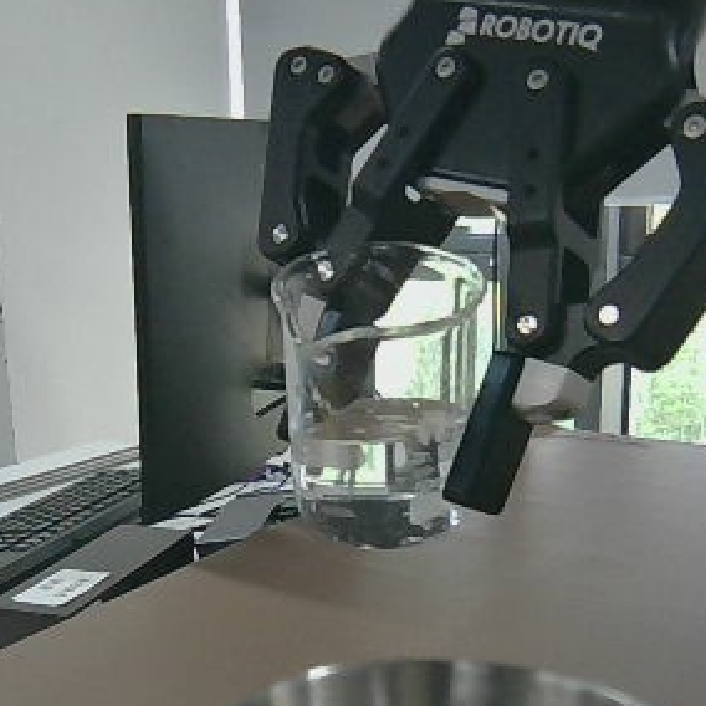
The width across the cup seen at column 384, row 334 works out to 4.6 cm.
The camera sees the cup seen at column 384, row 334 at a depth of 26.2 cm.
